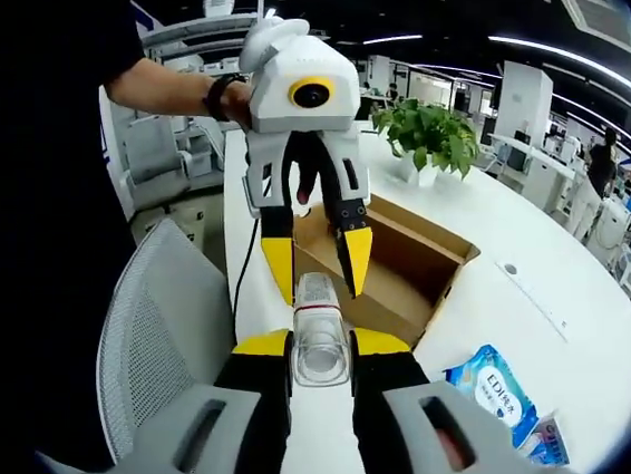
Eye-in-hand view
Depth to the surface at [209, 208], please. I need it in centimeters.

approximately 210.7 centimeters

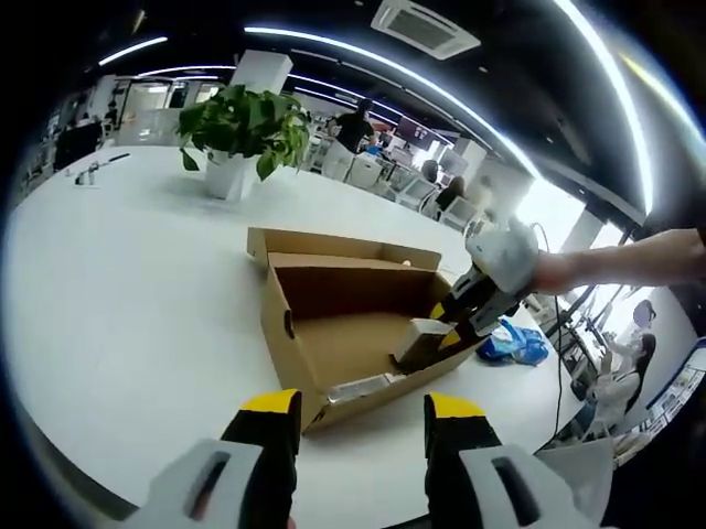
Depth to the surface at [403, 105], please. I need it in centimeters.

approximately 436.8 centimeters

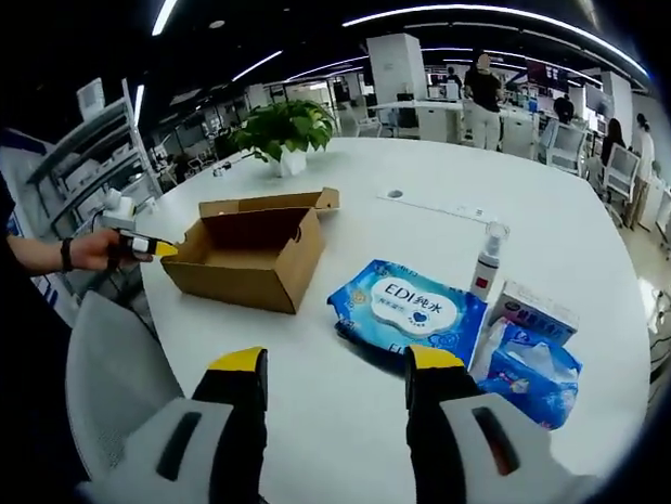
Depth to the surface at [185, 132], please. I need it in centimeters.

approximately 426.8 centimeters

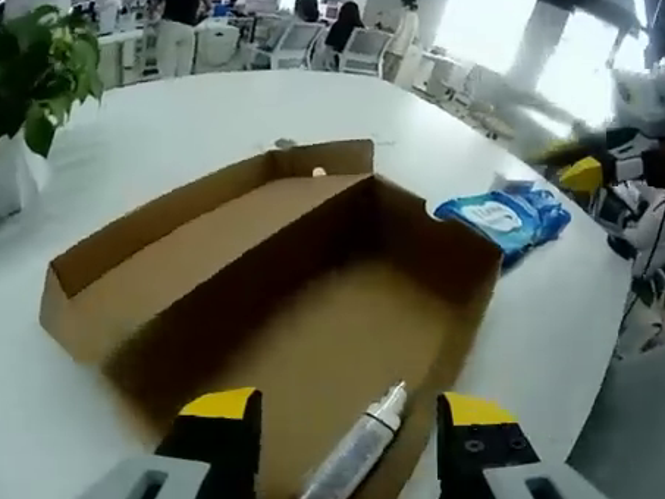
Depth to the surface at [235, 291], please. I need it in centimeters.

approximately 21.5 centimeters

